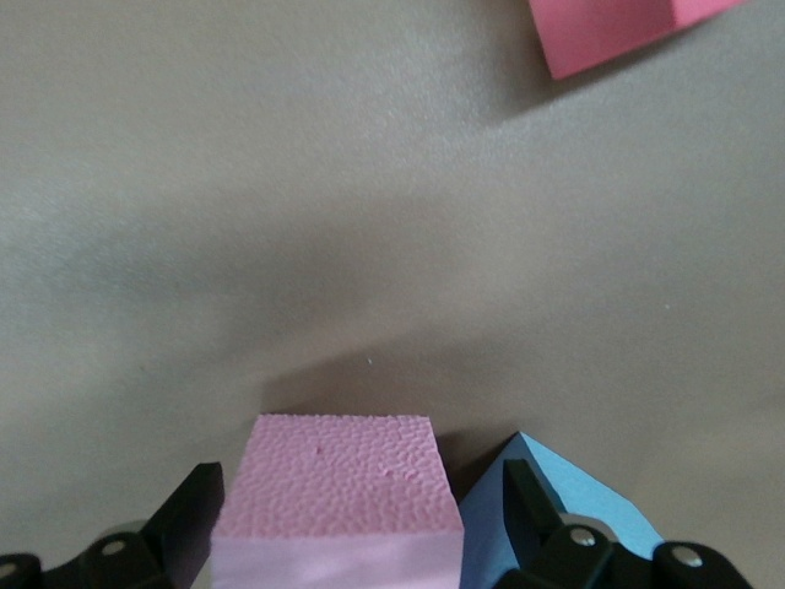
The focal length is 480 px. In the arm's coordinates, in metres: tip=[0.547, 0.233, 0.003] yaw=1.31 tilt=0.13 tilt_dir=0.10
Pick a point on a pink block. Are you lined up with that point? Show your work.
Pink block: pixel (337, 492)
Spot straight below the gripper: (364, 457)
Error right in the image ≈ -0.007 m
Error up in the image ≈ 0.015 m, ignoring height (the point only appears below the landing spot because of the viewpoint)
Image right, in the arm's axes = (cos(yaw), sin(yaw)) = (cos(1.31), sin(1.31)) = (0.258, 0.966)
Image up, in the arm's axes = (-sin(yaw), cos(yaw)) = (-0.966, 0.258)
Move = error right · image right + error up · image up = -0.007 · (0.258, 0.966) + 0.015 · (-0.966, 0.258) = (-0.016, -0.003) m
New position = tip + move = (0.547, 0.233) + (-0.016, -0.003) = (0.531, 0.230) m
Distance to move = √((-0.016)² + (-0.003)²) = 0.016 m
Lined up (within 0.02 m)? 0.016 < 0.02, so yes
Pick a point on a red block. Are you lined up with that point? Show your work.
Red block: pixel (626, 31)
Spot straight below the gripper: (364, 457)
Error right in the image ≈ 0.061 m
Error up in the image ≈ 0.128 m
Image right, in the arm's axes = (cos(yaw), sin(yaw)) = (cos(1.31), sin(1.31)) = (0.258, 0.966)
Image up, in the arm's axes = (-sin(yaw), cos(yaw)) = (-0.966, 0.258)
Move = error right · image right + error up · image up = 0.061 · (0.258, 0.966) + 0.128 · (-0.966, 0.258) = (-0.108, 0.092) m
New position = tip + move = (0.547, 0.233) + (-0.108, 0.092) = (0.439, 0.325) m
Distance to move = √((-0.108)² + 0.092²) = 0.142 m
Lined up (within 0.02 m)? 0.142 ≥ 0.02, so no
